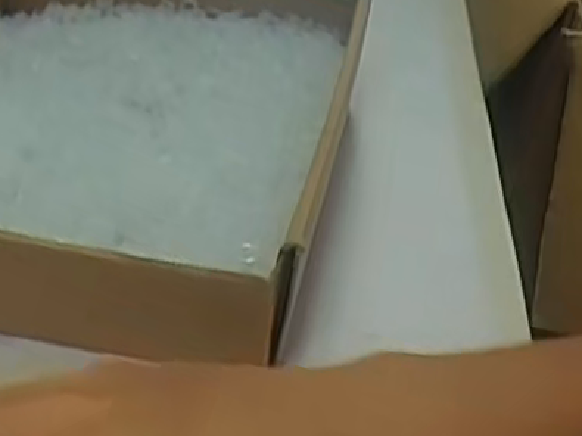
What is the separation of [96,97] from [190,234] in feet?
0.345

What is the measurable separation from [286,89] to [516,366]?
7.48 inches

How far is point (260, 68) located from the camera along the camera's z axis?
431 millimetres

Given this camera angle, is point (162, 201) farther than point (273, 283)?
Yes

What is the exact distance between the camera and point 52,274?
32.2 centimetres

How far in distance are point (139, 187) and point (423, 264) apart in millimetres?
135

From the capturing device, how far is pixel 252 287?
31.1cm

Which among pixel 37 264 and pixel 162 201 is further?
pixel 162 201

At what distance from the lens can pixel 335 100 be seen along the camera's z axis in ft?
1.370

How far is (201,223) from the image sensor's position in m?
0.364

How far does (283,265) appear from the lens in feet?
1.022

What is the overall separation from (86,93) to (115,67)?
0.86 inches

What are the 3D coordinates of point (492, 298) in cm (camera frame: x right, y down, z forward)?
(9.3, 3.7, 41.9)

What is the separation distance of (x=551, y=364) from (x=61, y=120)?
0.243 meters

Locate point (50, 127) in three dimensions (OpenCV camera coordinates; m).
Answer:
(-0.106, -0.040, 0.408)

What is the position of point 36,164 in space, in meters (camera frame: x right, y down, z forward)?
(-0.108, -0.023, 0.392)

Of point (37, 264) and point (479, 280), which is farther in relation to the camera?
point (479, 280)

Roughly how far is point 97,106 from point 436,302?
17.9 cm

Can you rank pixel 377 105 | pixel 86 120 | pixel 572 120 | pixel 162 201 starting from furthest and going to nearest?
pixel 572 120, pixel 377 105, pixel 86 120, pixel 162 201

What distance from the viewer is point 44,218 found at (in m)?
0.372

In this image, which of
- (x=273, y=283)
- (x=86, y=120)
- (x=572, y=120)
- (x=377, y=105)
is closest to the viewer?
(x=273, y=283)

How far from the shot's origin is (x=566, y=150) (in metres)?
0.566

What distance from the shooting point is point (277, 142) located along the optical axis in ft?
1.280
